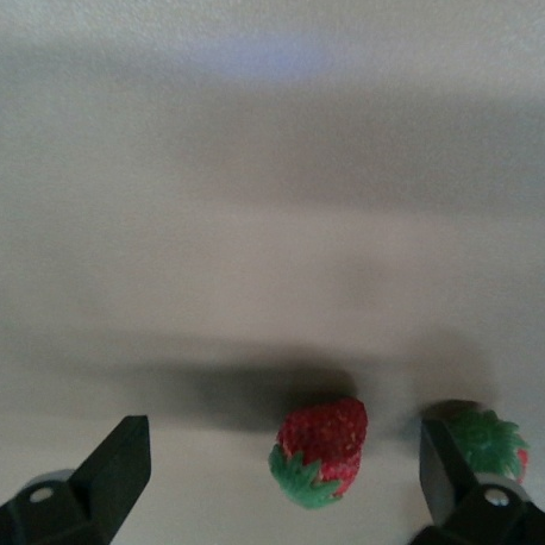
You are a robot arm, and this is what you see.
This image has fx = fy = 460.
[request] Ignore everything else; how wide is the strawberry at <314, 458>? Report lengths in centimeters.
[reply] 2.9
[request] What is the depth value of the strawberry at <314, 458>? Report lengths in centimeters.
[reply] 15.0
